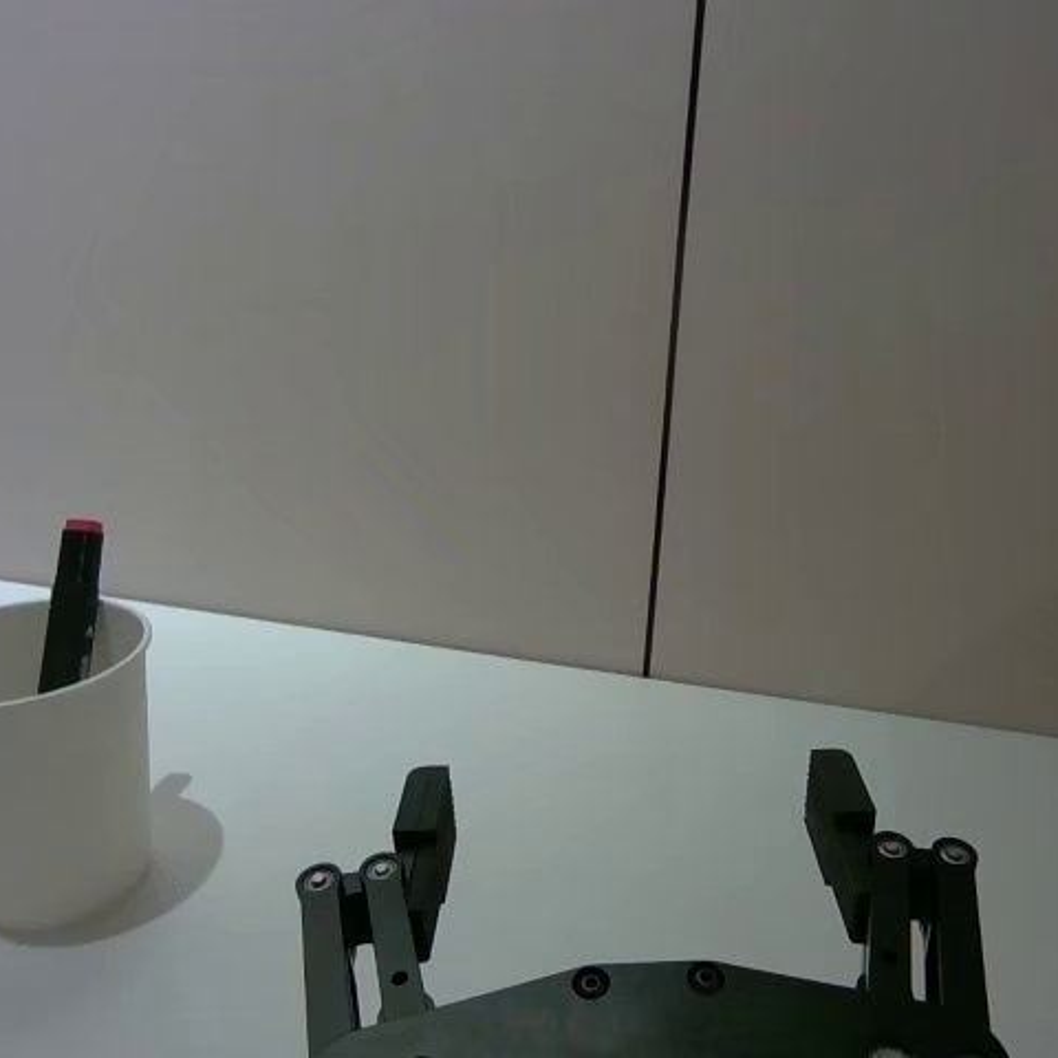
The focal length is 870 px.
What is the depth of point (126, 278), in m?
0.542
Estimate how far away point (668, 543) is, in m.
0.526
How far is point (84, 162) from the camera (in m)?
0.521
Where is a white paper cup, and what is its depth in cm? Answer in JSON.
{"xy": [36, 776], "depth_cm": 31.5}
